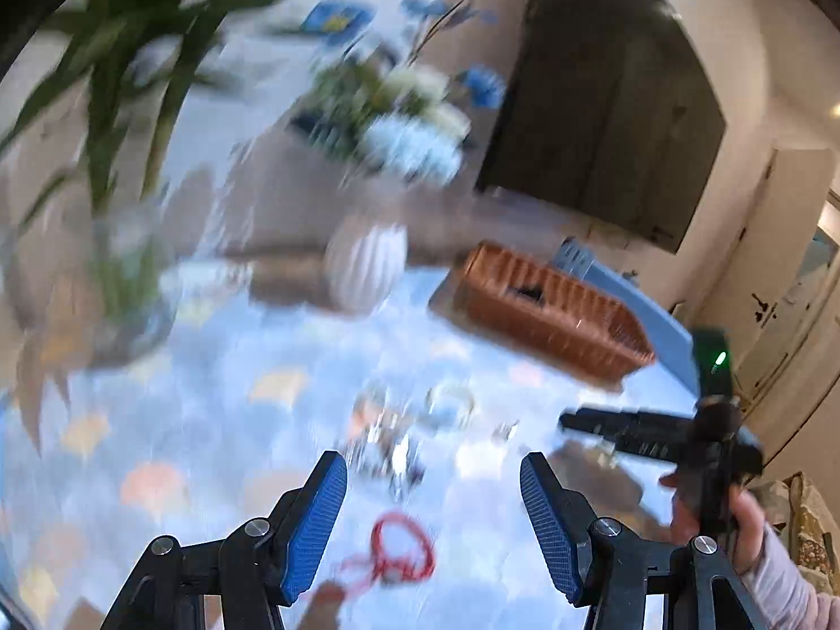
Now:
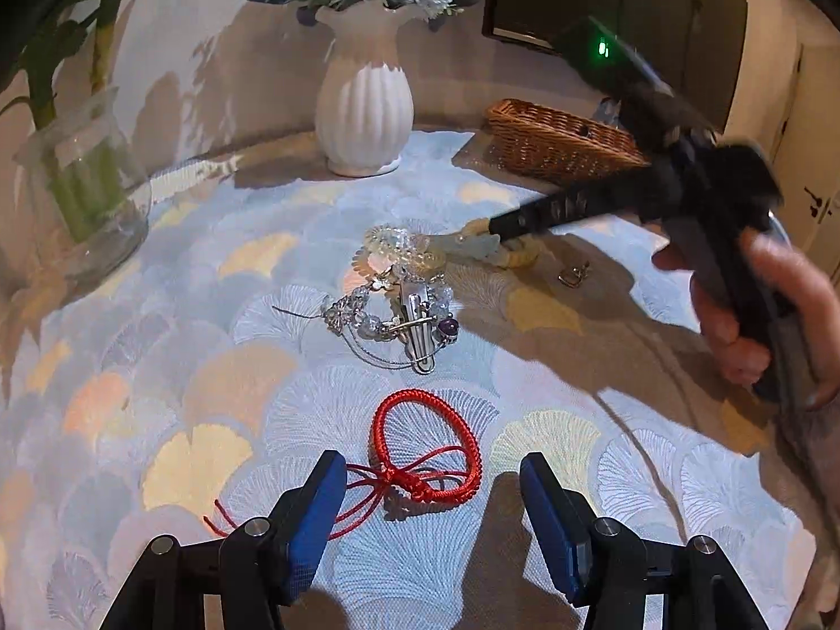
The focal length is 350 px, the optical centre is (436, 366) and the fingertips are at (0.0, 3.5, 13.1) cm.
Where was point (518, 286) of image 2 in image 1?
[465, 443]
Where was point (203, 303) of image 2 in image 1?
[240, 422]
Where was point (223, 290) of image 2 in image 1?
[254, 414]
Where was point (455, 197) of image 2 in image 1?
[428, 355]
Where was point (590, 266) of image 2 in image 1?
[517, 425]
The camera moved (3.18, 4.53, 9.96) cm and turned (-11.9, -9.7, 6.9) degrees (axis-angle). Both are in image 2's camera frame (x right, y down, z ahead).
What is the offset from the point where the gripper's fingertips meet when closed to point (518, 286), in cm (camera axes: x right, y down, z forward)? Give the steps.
Match in image 1: (465, 443)
Lens distortion: small
With the camera's turn undone = (465, 443) rotated by (11.9, 9.7, -6.9) degrees = (530, 363)
Parallax in y = 363 - 286 = 77 px
Pixels from centre = 363 - 366 = -3 px
Depth = (focal length * move down - pixels from centre * move ahead) / parallax = (350 * 4.53 - (-3) * 9.96) / 77 = (1585.5 - (-29.88)) / 77 = 1615.38 / 77 = 21.0 cm
Right of the camera ~ 5.1 cm
Down from the camera ~ -5.0 cm
Offset = (right, down, depth) - fingertips = (5.1, -5.0, 21.0) - (0.0, 3.5, 13.1) = (5.1, -8.5, 7.9) cm
Is that point where the fingertips would close? no
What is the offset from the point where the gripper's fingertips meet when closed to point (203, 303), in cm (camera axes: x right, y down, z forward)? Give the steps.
Match in image 1: (240, 422)
Lens distortion: too large to triangulate
Estimated depth ~ 17.6 cm
Right of the camera ~ -14.2 cm
Down from the camera ~ -3.9 cm
Offset = (right, down, depth) - fingertips = (-14.2, -3.9, 17.6) - (0.0, 3.5, 13.1) = (-14.2, -7.4, 4.5) cm
Is that point where the fingertips would close? no
